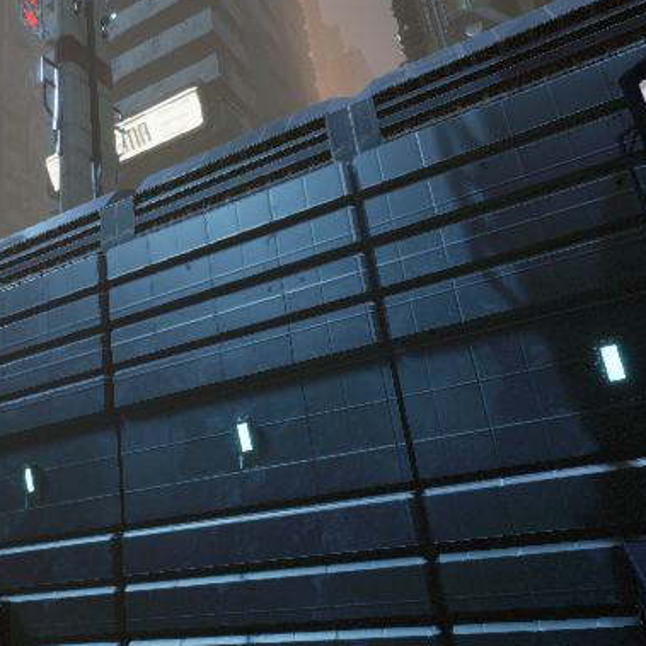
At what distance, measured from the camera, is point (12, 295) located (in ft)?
42.8

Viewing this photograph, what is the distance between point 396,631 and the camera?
8397 millimetres

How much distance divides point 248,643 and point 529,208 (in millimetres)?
8448

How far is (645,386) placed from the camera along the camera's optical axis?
783 centimetres

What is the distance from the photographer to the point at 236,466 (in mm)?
10115

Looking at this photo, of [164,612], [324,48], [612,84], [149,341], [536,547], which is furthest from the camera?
[324,48]

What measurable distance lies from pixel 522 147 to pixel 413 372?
4078mm

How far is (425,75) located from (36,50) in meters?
61.5

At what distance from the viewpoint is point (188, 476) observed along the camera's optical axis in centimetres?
1048

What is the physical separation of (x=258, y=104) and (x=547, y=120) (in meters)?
25.5

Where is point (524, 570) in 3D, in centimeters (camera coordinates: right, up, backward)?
(281, -344, -784)

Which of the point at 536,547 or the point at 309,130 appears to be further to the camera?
the point at 309,130

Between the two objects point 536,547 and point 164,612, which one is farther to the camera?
point 164,612

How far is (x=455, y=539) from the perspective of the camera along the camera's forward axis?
824 cm

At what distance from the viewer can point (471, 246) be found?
891 cm

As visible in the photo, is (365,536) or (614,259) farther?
(365,536)

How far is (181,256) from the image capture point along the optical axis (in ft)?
37.0

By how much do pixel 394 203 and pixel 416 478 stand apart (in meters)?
4.67

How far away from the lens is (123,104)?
29.6 m

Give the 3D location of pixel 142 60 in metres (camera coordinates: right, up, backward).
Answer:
(-10.07, 14.65, -29.62)

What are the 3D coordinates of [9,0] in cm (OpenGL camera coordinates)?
(-3124, 3213, -5245)

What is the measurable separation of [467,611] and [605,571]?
6.42ft

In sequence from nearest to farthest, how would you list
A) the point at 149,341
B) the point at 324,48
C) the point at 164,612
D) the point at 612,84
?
the point at 612,84 < the point at 164,612 < the point at 149,341 < the point at 324,48
